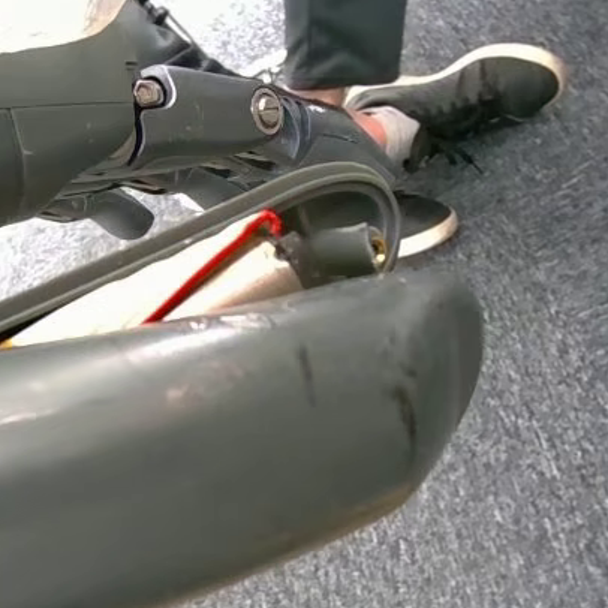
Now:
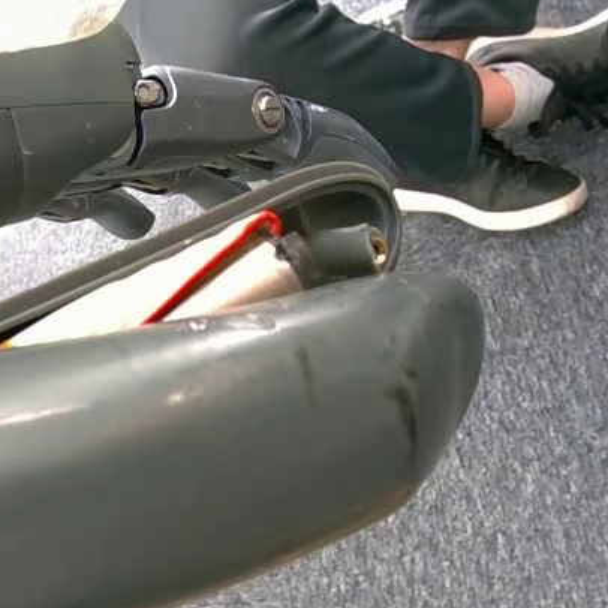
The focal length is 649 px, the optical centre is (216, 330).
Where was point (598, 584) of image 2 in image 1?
[487, 577]
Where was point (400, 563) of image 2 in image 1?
[315, 577]
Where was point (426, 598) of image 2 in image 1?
[340, 607]
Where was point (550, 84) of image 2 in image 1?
[416, 125]
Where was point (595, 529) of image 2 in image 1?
[482, 527]
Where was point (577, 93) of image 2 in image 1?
[439, 132]
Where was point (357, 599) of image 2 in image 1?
out of view
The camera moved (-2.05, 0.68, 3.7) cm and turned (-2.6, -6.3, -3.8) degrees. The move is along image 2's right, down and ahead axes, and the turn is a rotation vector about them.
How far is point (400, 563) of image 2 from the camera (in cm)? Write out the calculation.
Same point in image 1: (315, 577)
Lens distortion: small
Without the rotation = (315, 577) rotated by (2.6, 6.3, 3.8) degrees = (371, 557)
Parallax in x = 371 - 400 = -29 px
Pixels from centre = 371 - 216 = 155 px
Depth = (focal length * move right - pixels from centre * move ahead) / parallax = (649 * (-2.05) - 155 * 3.7) / (-29) = (-1330.45 - 573.5) / (-29) = -1903.95 / (-29) = 65.7 cm
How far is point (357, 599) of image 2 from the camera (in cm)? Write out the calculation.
Same point in image 1: out of view, so can't triangulate
Depth ≈ 66.4 cm
